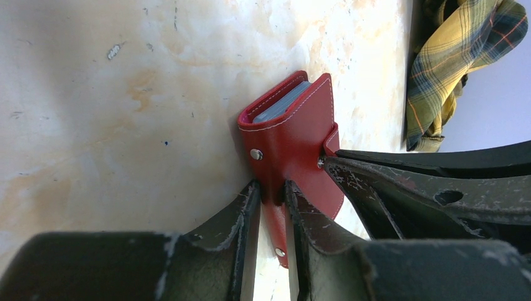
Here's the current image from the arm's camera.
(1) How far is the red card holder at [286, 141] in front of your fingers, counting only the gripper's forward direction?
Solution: 0.009 m
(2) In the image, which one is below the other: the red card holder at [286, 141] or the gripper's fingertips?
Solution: the gripper's fingertips
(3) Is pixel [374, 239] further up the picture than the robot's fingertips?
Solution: no
